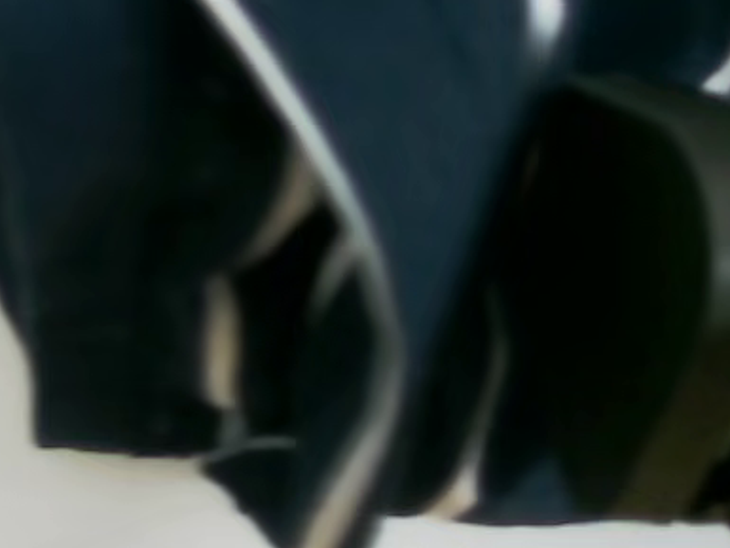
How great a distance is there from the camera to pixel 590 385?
0.290 ft

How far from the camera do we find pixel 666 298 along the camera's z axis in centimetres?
7.9

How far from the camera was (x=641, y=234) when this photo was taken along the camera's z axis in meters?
0.08

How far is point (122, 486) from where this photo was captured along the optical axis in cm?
16.5
